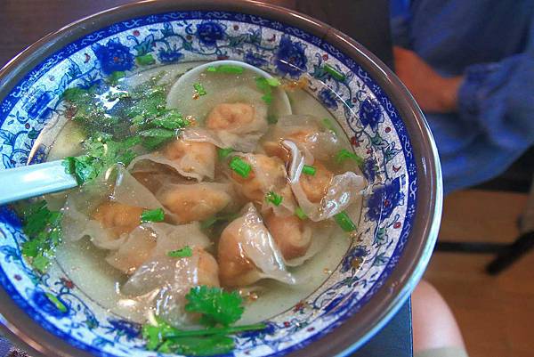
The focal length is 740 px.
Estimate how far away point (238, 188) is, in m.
0.355
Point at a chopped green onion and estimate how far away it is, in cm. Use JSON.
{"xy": [226, 68], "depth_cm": 38.6}
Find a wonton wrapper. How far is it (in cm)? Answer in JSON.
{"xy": [249, 252], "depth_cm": 32.6}
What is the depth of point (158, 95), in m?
0.381
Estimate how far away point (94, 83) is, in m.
0.379
